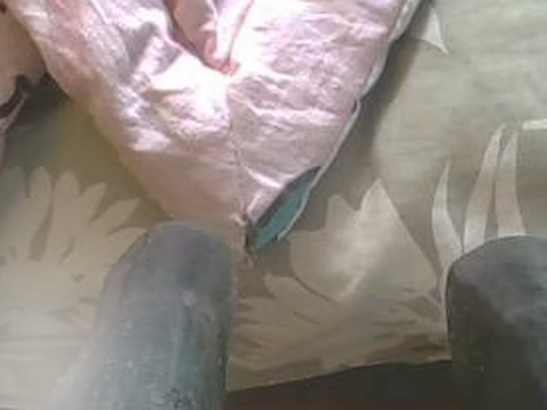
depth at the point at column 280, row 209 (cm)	28
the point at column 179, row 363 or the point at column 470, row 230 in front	point at column 179, row 363
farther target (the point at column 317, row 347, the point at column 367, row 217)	point at column 317, row 347
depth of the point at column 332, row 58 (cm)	28
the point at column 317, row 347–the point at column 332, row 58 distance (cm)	12
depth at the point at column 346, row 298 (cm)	30
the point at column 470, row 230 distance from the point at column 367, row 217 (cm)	4
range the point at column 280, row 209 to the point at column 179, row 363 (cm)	21
